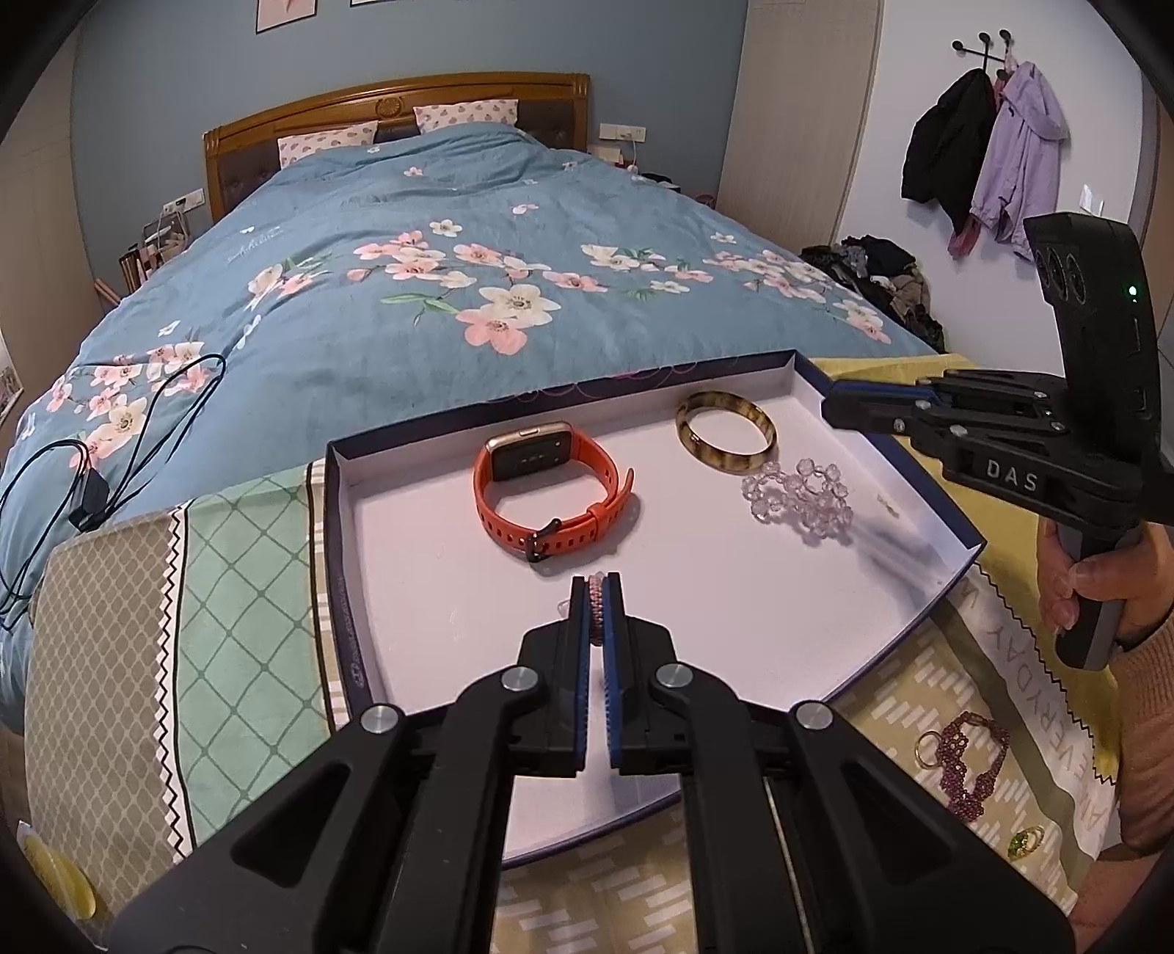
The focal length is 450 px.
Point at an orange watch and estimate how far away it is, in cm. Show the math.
Position in the image: (511, 455)
Opposite edges: (486, 444), (602, 535)
Span in the image = sqrt((602 - 486)^2 + (535 - 444)^2) = 147 px
Real span: about 6.6 cm
Distance = focal length * real span / span in the image = 450 * 6.6 / 147 = 20.2 cm
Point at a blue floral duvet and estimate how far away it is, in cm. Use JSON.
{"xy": [470, 263], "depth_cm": 57.4}
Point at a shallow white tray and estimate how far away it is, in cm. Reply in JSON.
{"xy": [784, 614], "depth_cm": 18.1}
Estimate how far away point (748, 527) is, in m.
0.214
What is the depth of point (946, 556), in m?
0.202
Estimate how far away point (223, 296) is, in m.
0.555
